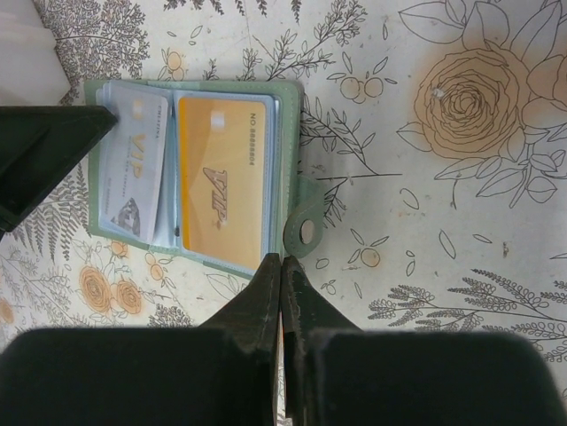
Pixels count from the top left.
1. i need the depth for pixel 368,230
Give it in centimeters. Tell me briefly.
Roughly 17.8 cm.
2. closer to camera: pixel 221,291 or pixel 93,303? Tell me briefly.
Pixel 221,291 is the nearer one.
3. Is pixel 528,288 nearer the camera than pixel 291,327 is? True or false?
False.
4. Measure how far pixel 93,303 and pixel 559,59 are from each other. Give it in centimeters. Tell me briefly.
Approximately 33.1 cm.
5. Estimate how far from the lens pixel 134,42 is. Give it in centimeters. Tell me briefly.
That's 22.5 cm.
